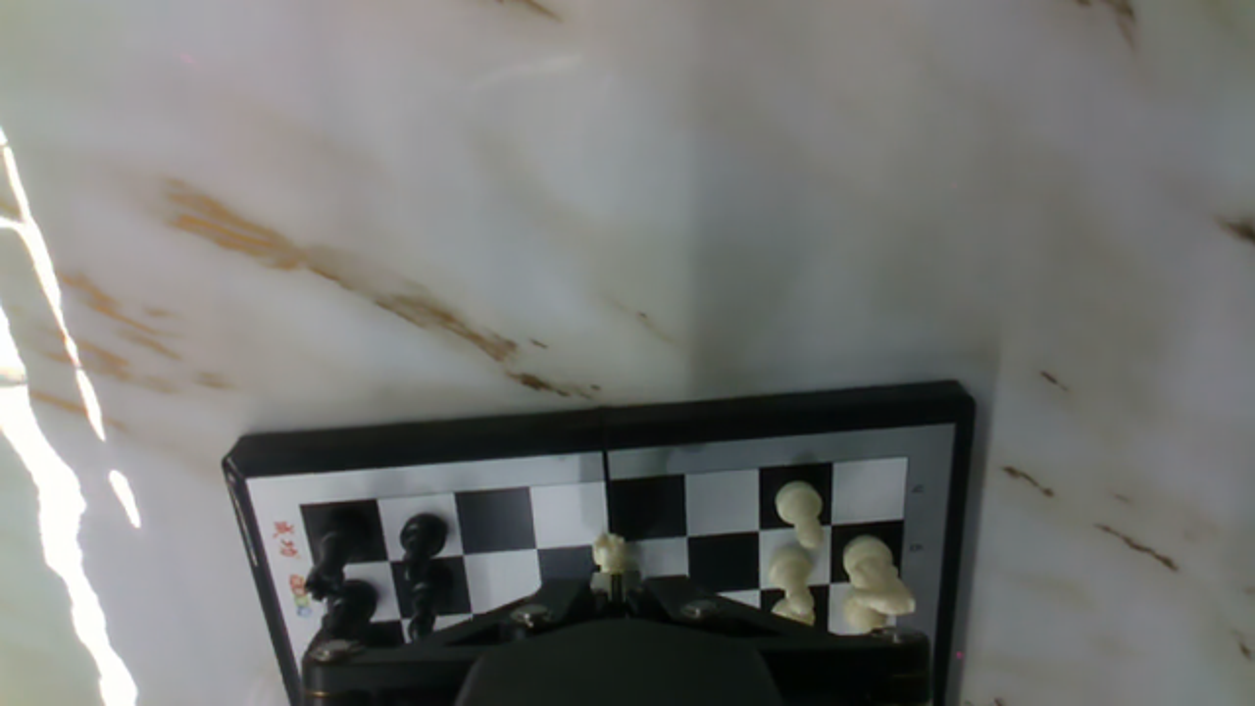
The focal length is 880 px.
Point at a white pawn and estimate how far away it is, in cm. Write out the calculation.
Position in the image: (799, 503)
Opposite edges: (784, 485), (823, 537)
Span in pixels = sqrt((823 - 784)^2 + (537 - 485)^2) = 65 px
True span ≈ 1.8 cm
Depth = focal length * true span / span in pixels = 880 * 1.8 / 65 = 24.4 cm
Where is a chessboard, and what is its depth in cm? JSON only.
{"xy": [663, 473], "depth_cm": 25.7}
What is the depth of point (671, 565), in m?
0.27
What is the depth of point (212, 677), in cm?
29.6
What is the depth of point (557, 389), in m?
0.26
